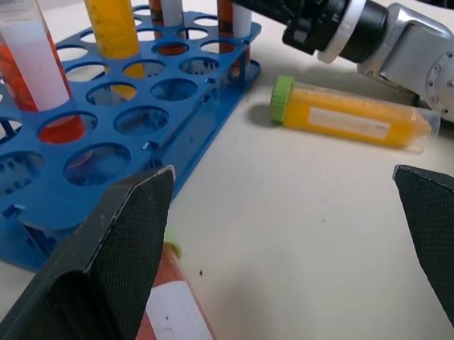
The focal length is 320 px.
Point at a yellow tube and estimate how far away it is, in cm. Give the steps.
Location: (304, 107)
Endpoints: (271, 97), (427, 135)
Size in pixels = sqrt((427 - 271)^2 + (135 - 97)^2) = 161 px
Actual size ≈ 11.6 cm
Depth = focal length * actual size / size in pixels = 320 * 11.6 / 161 = 23.1 cm
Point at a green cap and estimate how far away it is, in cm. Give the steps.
Location: (283, 88)
Endpoints: (274, 119), (286, 76)
Size in pixels = sqrt((286 - 274)^2 + (119 - 76)^2) = 45 px
Actual size ≈ 3.5 cm
Depth = focal length * actual size / size in pixels = 320 * 3.5 / 45 = 24.9 cm
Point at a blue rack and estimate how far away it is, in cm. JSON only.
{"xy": [52, 184], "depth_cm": 13.2}
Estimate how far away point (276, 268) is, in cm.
15.4
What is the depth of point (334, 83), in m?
0.299
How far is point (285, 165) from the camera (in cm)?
21.2
